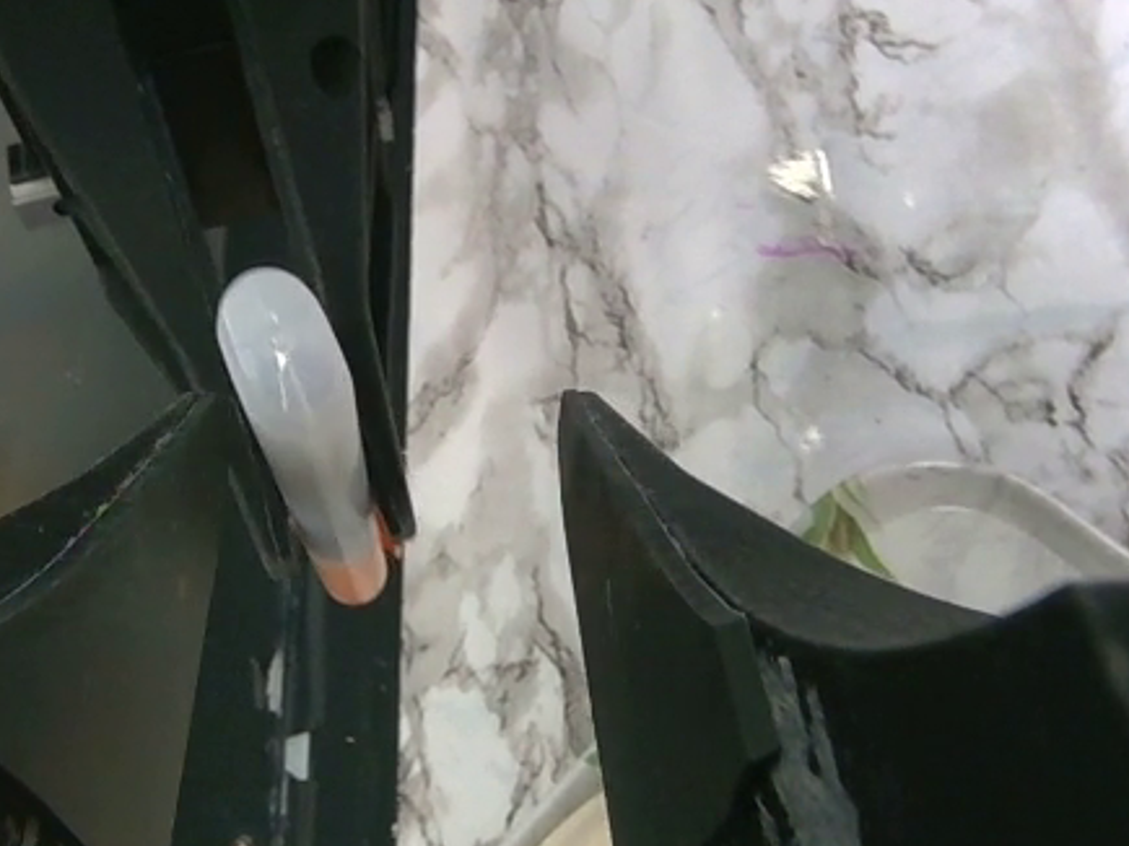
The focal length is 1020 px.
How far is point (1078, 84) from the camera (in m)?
0.296
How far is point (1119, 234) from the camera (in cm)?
27.7
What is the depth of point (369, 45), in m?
0.163
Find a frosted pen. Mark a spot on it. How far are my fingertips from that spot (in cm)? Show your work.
Where the fingertips would meet: pixel (391, 418), depth ≈ 14.9 cm
Frosted pen: pixel (279, 343), depth ≈ 12.7 cm
Ahead = object depth - fingertip depth = 12.7 - 14.9 = -2.2 cm
Right of the fingertips ≈ -1.3 cm
Down from the fingertips ≈ -1.2 cm
Distance = sqrt(ahead^2 + right^2 + down^2) = sqrt((-2.2)^2 + (-1.3)^2 + (-1.2)^2) = 2.8 cm
